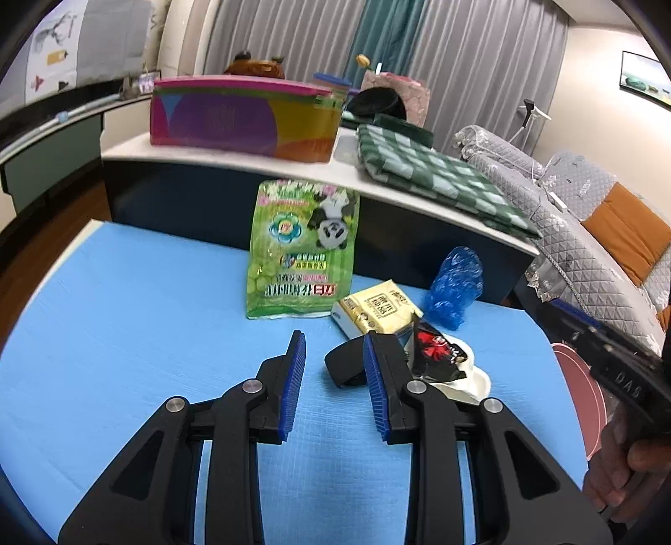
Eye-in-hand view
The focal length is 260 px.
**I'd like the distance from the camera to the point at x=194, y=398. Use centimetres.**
14.9 centimetres

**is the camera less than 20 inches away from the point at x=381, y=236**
Yes

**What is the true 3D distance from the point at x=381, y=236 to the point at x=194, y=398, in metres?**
0.222 metres

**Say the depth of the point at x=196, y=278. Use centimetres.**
23.0 centimetres

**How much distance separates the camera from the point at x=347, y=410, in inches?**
6.8 inches

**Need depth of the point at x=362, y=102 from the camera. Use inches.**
21.5 inches

